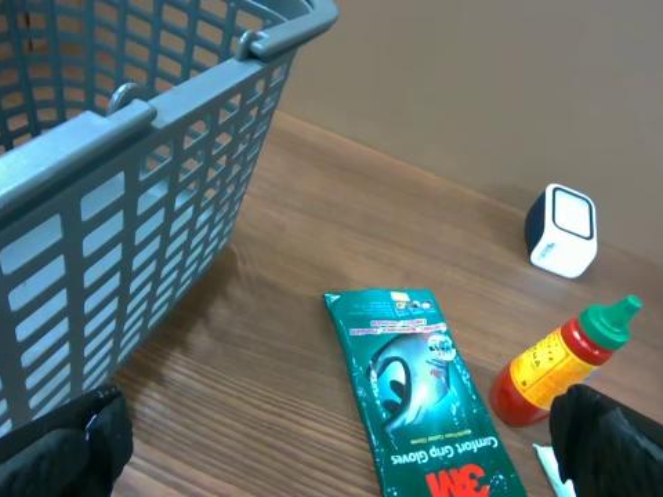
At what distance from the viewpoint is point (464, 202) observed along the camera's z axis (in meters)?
0.744

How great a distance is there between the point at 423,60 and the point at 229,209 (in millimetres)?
438

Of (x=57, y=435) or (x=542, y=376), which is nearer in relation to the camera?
(x=57, y=435)

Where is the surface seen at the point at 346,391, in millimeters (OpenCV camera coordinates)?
(14, 136, 428)

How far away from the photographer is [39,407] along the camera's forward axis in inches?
10.15

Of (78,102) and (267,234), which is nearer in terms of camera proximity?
(78,102)

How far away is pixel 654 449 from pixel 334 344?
15.90 inches

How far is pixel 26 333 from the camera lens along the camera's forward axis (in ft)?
0.674

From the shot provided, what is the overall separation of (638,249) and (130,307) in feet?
2.765

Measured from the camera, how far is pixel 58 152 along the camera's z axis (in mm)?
142

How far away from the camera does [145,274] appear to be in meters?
0.303

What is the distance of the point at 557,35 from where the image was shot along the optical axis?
0.611 meters

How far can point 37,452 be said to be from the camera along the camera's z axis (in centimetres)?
7.0

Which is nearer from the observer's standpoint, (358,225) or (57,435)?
(57,435)

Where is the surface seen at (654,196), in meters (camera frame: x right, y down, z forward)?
(0.538, -0.086, 0.720)

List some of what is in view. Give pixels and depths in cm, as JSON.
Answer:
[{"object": "scanner", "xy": [561, 231], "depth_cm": 64.8}]

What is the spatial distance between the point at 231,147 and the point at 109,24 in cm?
19.6

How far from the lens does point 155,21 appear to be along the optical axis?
0.378 m
